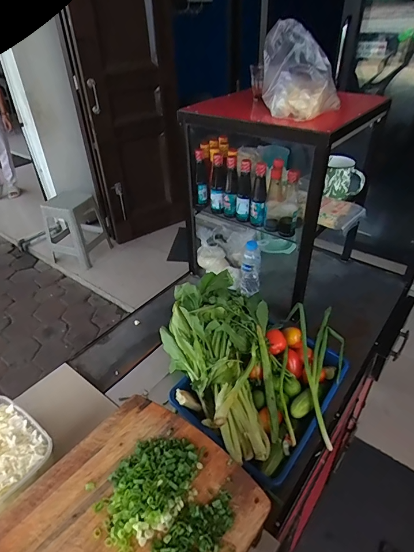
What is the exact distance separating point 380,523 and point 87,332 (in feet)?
5.84

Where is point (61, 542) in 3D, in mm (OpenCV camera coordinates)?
(-185, 339, 445)

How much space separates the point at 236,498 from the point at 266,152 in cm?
92.9

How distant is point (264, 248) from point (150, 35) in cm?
185.7

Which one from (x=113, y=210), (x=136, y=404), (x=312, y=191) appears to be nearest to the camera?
(x=136, y=404)

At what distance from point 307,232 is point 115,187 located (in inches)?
83.63

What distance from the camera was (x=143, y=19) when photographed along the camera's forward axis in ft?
7.06

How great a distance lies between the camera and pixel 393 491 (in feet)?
4.60

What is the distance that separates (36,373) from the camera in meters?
1.96

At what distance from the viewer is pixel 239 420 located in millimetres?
645

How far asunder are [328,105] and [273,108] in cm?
12.2

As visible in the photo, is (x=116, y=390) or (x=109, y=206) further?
(x=109, y=206)

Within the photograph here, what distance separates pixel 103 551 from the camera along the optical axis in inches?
17.14

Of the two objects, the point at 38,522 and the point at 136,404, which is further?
the point at 136,404

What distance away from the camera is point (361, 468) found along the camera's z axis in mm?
1443

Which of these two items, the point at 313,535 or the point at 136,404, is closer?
the point at 136,404

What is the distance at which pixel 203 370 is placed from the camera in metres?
0.73

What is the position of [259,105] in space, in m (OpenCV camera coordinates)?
(0.126, -0.412, 0.846)

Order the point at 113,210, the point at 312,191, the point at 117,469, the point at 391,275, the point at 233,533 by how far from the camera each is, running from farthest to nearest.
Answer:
the point at 113,210 > the point at 391,275 > the point at 312,191 > the point at 117,469 > the point at 233,533

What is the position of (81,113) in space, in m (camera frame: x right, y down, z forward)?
(-0.857, -1.110, 2.393)

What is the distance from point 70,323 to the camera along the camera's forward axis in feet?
7.57

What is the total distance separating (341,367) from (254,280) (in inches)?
14.35

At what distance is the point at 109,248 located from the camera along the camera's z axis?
287.4 centimetres
